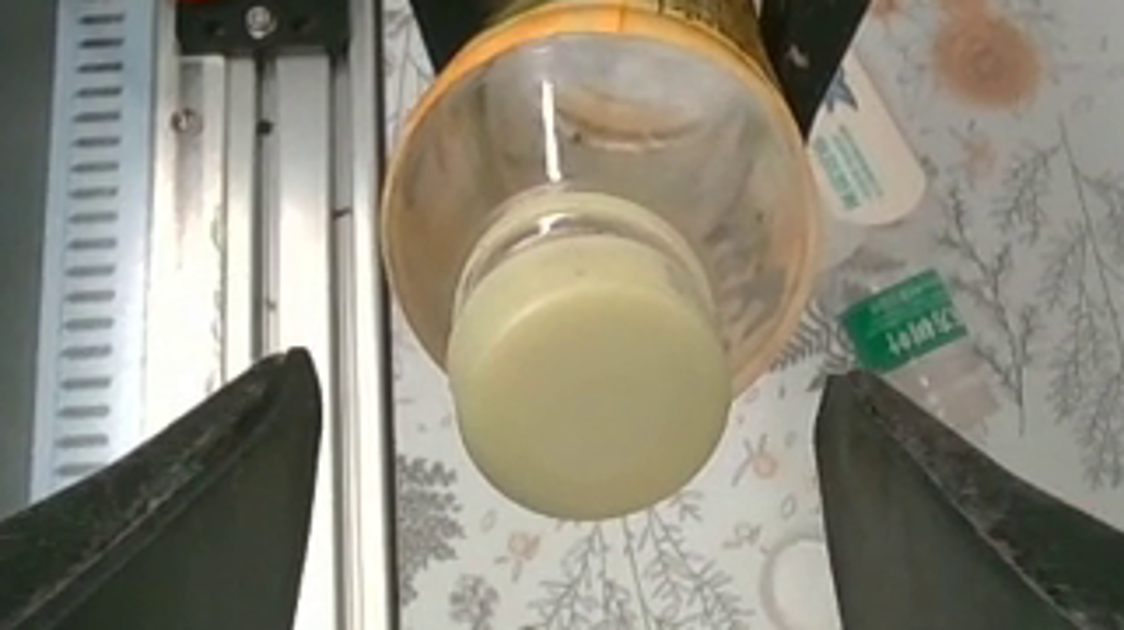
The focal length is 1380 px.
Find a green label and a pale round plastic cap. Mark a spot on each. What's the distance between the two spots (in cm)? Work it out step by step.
Green label: at (905, 323), depth ≈ 49.8 cm
Pale round plastic cap: at (593, 393), depth ≈ 14.5 cm
Offset across the image ≈ 11.8 cm
Depth offset = 49.8 − 14.5 = 35.3 cm
Straight-line distance = √(offset across the image² + depth offset²) = √(11.8² + 35.3²) = 37.2 cm
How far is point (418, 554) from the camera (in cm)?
50.3
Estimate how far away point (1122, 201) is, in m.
0.568
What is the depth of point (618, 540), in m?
0.509
